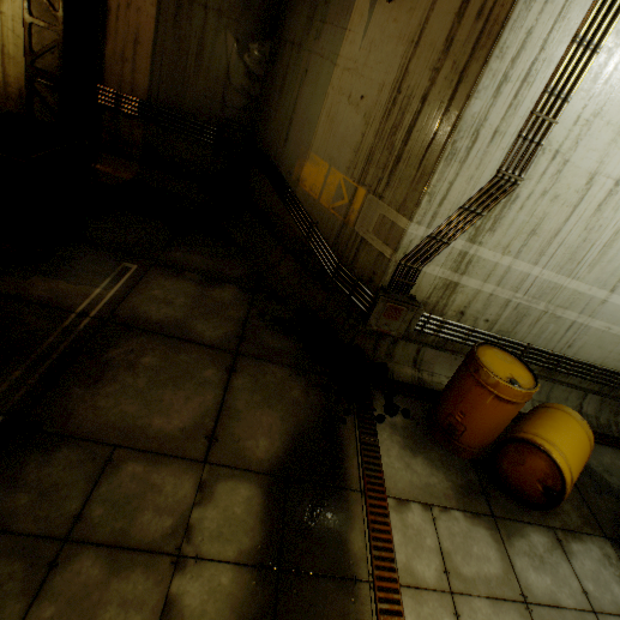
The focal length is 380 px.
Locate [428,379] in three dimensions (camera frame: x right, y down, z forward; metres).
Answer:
(1.74, 1.00, 5.51)

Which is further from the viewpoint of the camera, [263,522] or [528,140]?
[528,140]

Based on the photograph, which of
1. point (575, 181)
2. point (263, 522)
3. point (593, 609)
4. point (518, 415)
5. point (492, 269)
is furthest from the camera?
point (518, 415)

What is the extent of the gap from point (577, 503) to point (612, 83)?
471 centimetres

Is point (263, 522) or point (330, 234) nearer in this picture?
point (263, 522)

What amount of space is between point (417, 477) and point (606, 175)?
3.98m

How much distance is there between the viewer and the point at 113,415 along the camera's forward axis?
12.0ft

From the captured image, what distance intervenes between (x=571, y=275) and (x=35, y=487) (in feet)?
19.6

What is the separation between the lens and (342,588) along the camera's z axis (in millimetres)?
3051

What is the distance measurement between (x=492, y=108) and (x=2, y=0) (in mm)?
7723

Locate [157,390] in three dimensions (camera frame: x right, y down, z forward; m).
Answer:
(-1.51, 0.80, 4.02)

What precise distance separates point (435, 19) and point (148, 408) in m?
4.99

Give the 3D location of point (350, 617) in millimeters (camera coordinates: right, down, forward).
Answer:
(314, 2259, 2914)

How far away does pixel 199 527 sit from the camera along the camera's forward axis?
3114 millimetres

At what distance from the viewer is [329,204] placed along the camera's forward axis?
5.60 m

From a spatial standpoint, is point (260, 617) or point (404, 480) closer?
point (260, 617)

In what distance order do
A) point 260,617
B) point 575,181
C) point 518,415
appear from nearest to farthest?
point 260,617, point 575,181, point 518,415

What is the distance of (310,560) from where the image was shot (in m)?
3.14

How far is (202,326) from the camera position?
4.99 metres

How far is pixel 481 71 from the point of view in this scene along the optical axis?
360cm

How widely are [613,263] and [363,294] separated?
324cm

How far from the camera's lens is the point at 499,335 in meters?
5.33

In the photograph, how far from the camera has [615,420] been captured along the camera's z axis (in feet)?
19.9
